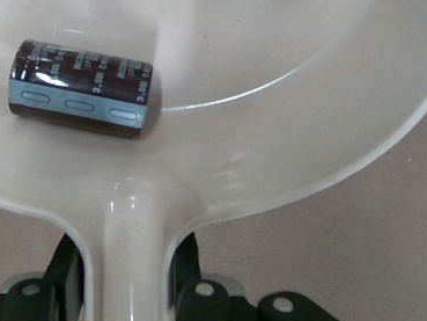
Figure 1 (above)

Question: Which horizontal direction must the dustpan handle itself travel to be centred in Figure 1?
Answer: right

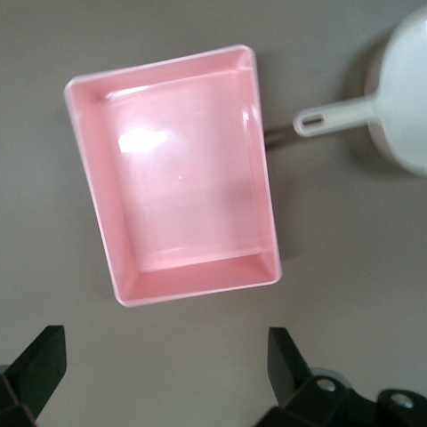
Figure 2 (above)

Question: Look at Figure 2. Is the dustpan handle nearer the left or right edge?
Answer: right

